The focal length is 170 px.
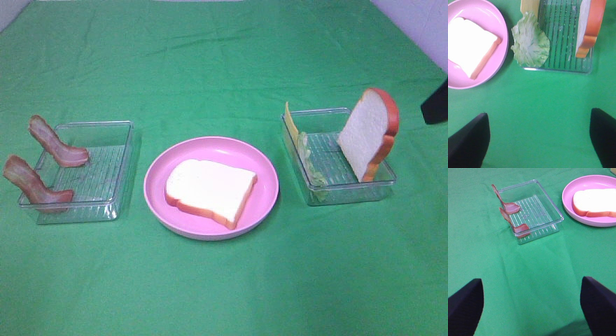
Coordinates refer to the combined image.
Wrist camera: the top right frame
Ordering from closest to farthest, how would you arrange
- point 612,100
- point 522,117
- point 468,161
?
point 468,161 → point 612,100 → point 522,117

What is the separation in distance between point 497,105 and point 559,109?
133 millimetres

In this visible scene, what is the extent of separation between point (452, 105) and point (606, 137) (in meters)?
0.383

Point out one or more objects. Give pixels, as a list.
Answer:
- cheese [528,5]

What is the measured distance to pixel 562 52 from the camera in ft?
1.182

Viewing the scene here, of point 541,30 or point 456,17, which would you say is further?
point 456,17

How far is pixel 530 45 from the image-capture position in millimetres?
348

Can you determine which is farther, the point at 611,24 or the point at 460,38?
the point at 460,38

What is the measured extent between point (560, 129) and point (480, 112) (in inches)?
6.95

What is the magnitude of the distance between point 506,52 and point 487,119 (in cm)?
27.0

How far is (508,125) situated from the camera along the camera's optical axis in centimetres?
36.9

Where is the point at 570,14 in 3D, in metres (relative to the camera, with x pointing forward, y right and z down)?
(0.368, 0.083, -0.148)

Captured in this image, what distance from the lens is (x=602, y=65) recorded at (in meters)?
0.338

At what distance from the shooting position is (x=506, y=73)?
0.386 m

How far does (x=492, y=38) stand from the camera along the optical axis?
0.380 m

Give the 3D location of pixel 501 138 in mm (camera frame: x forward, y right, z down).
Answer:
(369, -64, 112)

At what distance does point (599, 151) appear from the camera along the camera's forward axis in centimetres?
10.8

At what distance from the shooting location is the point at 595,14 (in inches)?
9.25
